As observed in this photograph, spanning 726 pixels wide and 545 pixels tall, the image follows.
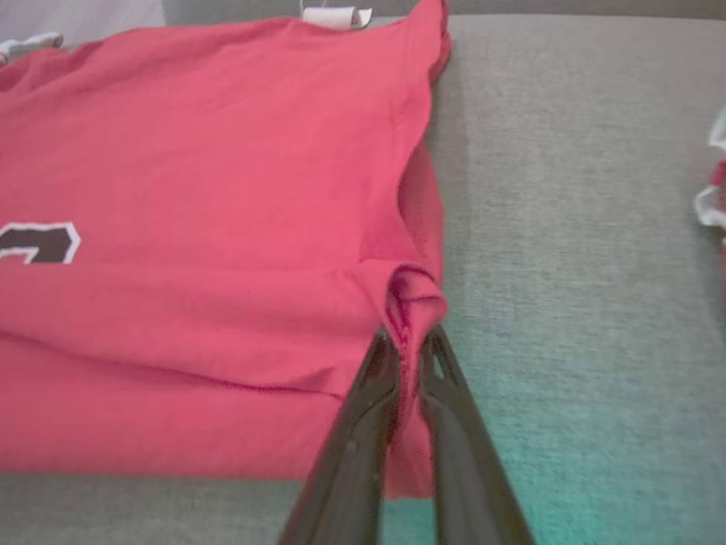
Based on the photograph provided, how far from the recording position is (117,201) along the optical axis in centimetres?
15.9

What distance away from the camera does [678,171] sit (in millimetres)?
137

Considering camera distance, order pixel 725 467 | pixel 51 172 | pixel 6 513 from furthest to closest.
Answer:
pixel 51 172 > pixel 6 513 > pixel 725 467

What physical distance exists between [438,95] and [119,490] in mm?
195

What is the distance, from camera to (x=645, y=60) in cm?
17.8

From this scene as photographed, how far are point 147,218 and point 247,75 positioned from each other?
0.09 metres

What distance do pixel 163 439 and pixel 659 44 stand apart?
0.935 feet

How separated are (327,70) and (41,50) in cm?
17.3

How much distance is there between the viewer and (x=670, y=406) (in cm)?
9.9

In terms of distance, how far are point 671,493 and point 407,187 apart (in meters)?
0.12

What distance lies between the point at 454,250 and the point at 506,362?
0.143ft

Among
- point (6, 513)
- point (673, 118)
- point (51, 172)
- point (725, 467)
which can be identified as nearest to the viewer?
point (725, 467)

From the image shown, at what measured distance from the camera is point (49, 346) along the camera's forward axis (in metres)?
0.13

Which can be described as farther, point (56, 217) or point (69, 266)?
point (56, 217)

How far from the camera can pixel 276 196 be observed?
14.8 cm

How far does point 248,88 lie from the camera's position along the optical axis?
18.7 centimetres

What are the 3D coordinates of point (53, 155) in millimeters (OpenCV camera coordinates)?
(-138, -52, 181)

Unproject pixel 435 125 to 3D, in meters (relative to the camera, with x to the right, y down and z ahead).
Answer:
(0.032, -0.065, 0.167)

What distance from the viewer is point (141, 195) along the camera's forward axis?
0.16 m

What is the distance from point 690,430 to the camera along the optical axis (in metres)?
0.10

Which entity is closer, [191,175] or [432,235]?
[432,235]

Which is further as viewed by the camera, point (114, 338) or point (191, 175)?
point (191, 175)

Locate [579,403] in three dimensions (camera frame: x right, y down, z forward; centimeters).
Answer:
(6.5, 4.0, 10.3)
